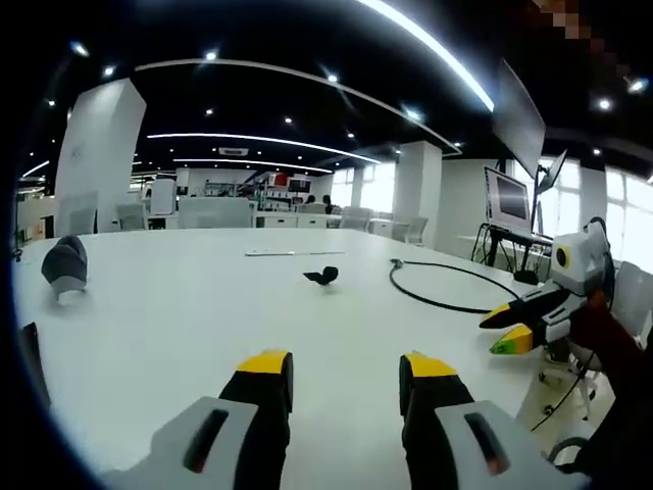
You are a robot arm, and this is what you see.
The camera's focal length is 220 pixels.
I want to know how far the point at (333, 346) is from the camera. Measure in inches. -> About 8.1 in
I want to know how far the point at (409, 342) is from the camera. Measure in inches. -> About 8.6 in
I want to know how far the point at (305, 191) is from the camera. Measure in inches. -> About 220.0 in
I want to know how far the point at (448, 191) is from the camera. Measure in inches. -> About 201.5 in
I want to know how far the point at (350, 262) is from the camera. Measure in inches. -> About 22.1 in
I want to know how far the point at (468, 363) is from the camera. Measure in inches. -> About 6.8 in
